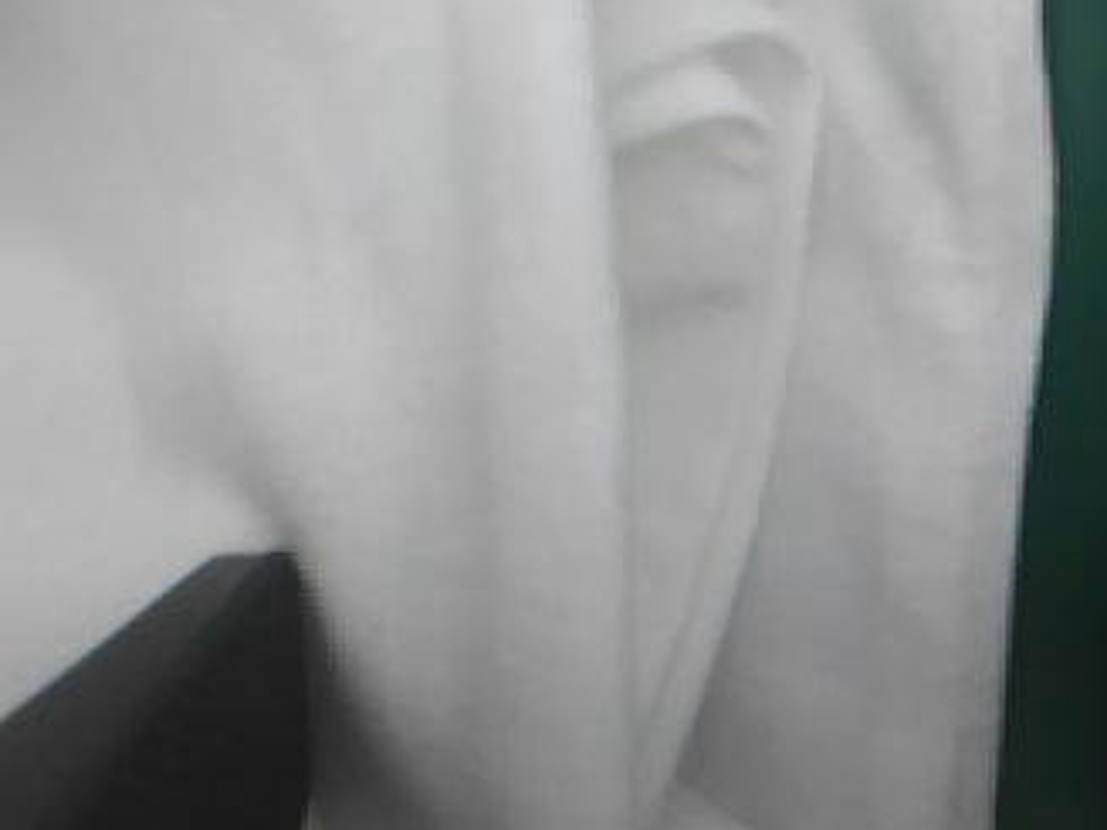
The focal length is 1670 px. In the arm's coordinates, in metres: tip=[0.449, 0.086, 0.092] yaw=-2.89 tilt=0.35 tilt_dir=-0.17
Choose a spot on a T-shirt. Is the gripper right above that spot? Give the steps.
T-shirt: at (299, 15)
Going straight down, the gripper lands at: (724, 672)
Offset right in the picture ≈ -0.032 m
Offset up in the picture ≈ 0.048 m
Picture right, in the arm's axes = (cos(yaw), sin(yaw)) = (cos(-2.89), sin(-2.89)) = (-0.969, -0.249)
Picture up, in the arm's axes = (-sin(yaw), cos(yaw)) = (0.249, -0.969)
Move = offset right × picture right + offset up × picture up = -0.032 × (-0.969, -0.249) + 0.048 × (0.249, -0.969) = (0.043, -0.039) m
Target = tip + move = (0.449, 0.086) + (0.043, -0.039) = (0.492, 0.047) m
Length of the move = √(0.043² + (-0.039)²) = 0.058 m
Lined up (within 0.02 m)? 0.058 ≥ 0.02, so no
